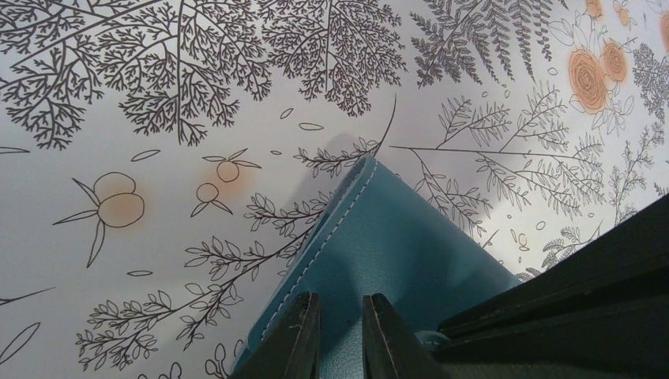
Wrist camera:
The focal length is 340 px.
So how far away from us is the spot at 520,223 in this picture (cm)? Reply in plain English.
From the lens, the spot at 520,223 is about 16.4 centimeters away.

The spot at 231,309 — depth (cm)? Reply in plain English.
The spot at 231,309 has a depth from the camera of 10.2 centimeters.

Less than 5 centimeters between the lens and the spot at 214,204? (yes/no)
no

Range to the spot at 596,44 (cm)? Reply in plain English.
In this image, the depth of the spot at 596,44 is roughly 21.8 centimeters.

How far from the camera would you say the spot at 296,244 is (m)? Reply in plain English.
The spot at 296,244 is at a depth of 0.113 meters.

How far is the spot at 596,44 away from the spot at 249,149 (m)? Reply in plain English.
The estimated distance from the spot at 249,149 to the spot at 596,44 is 0.239 meters.

